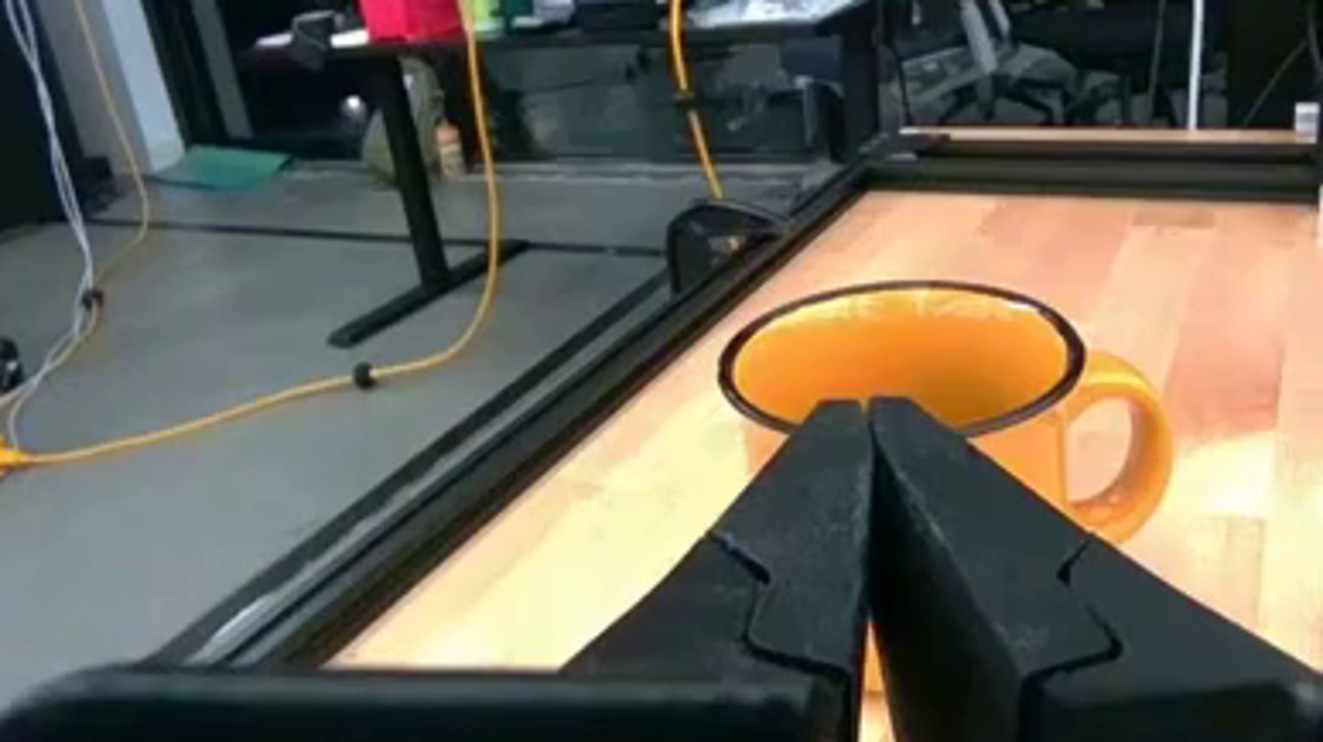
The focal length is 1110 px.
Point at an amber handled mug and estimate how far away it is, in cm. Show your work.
Location: (965, 350)
Endpoints: (726, 350), (1169, 436)
Size in the image = sqrt((1169 - 726)**2 + (436 - 350)**2) = 451 px
Real size ~ 14.7 cm
Distance from the camera = focal length * real size / size in the image = 1110 * 14.7 / 451 = 36.2 cm
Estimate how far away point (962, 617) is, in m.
0.071
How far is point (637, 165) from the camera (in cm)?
388.4
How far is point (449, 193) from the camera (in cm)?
399.8
